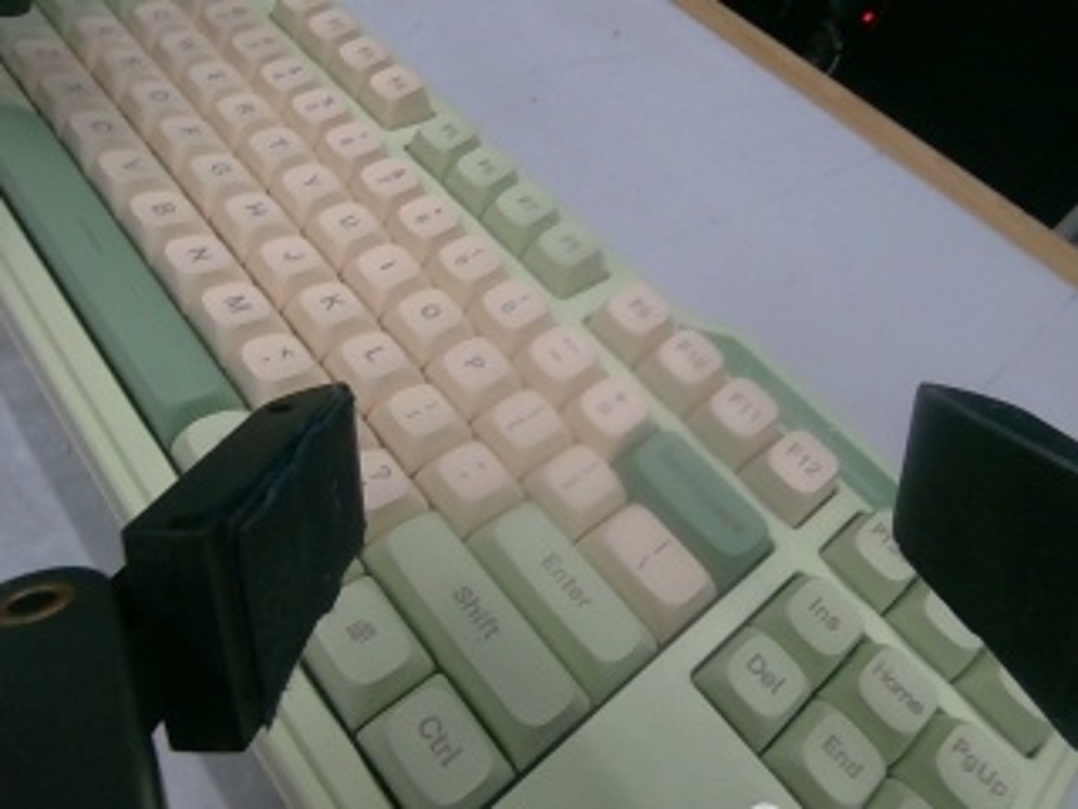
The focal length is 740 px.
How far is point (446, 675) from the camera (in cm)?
13.3
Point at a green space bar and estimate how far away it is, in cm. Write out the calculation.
Pixel: (160, 358)
Edge pixels: (66, 290), (133, 246)
Size in the image = √((133 − 66)² + (290 − 246)²) = 80 px
Actual size ≈ 1.8 cm
Depth = focal length × actual size / size in the image = 740 × 1.8 / 80 = 16.6 cm
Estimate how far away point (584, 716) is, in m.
0.14
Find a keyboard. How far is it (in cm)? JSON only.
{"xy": [638, 628], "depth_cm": 14.2}
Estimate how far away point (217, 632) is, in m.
0.06
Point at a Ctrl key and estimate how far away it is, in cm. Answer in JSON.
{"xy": [426, 743], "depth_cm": 12.1}
